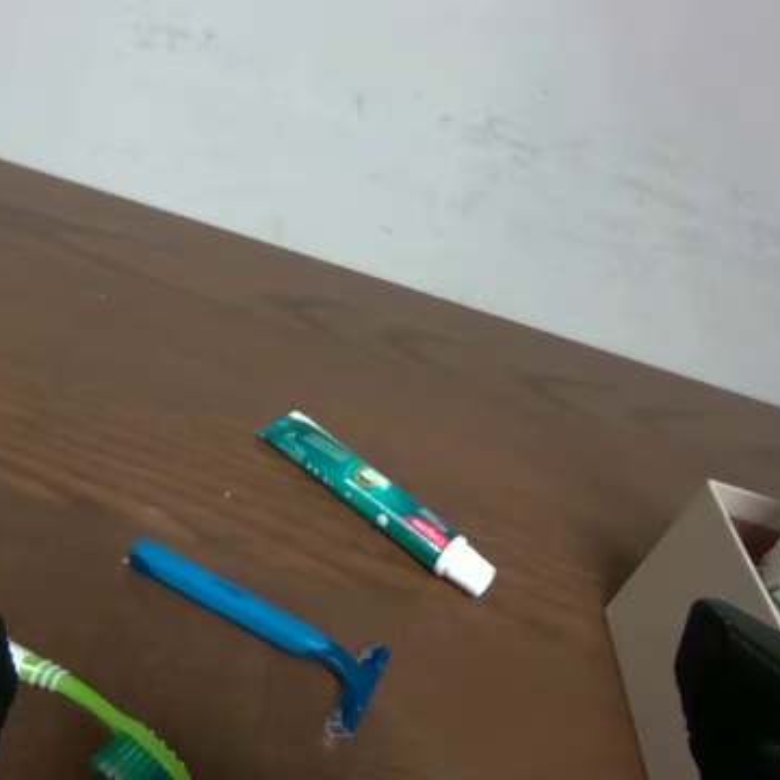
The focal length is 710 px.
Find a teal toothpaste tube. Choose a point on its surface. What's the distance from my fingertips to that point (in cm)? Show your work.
Where the fingertips would meet: at (321, 640), depth ≈ 9.5 cm
Teal toothpaste tube: at (401, 518), depth ≈ 34.2 cm
Forward = object depth - fingertip depth = 34.2 - 9.5 = 24.7 cm
Right of the fingertips ≈ 3.6 cm
Down from the fingertips ≈ 2.8 cm
Total distance = sqrt(forward^2 + right^2 + down^2) = sqrt(24.7^2 + 3.6^2 + 2.8^2) = 25.1 cm
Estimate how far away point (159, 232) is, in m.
0.56
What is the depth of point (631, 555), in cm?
40.1
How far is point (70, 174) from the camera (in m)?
0.59
